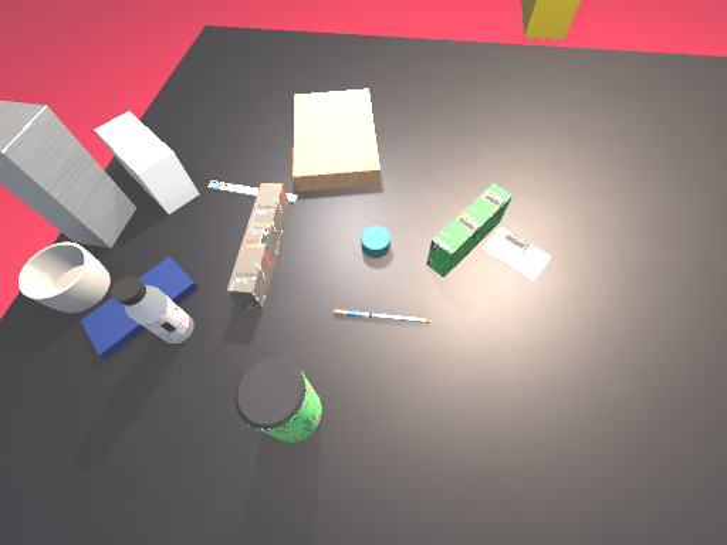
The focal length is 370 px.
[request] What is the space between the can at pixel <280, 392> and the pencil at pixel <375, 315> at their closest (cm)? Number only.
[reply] 10.0
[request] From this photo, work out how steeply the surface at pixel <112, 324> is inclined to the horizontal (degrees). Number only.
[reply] 12
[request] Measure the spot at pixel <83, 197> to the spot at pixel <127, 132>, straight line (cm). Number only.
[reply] 12.9
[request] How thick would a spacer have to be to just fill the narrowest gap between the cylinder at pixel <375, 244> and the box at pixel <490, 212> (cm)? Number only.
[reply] 5.9
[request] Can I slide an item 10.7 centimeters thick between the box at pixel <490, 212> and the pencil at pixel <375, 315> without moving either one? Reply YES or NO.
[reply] NO
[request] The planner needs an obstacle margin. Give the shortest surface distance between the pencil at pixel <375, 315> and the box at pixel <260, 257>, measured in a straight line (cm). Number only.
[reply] 10.0
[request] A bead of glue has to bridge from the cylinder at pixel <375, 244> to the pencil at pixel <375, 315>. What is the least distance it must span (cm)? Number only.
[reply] 9.0
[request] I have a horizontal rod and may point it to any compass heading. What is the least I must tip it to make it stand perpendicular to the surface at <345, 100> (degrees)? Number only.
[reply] 90
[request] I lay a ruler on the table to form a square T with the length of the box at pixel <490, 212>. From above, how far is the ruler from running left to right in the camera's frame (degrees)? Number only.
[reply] 48
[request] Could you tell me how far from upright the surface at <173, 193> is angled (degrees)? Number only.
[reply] 0
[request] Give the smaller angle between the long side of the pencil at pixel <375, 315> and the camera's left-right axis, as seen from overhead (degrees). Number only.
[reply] 7
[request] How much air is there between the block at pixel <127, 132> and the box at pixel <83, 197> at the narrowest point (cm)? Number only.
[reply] 3.0
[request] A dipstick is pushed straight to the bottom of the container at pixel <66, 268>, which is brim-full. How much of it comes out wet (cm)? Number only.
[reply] 4.9
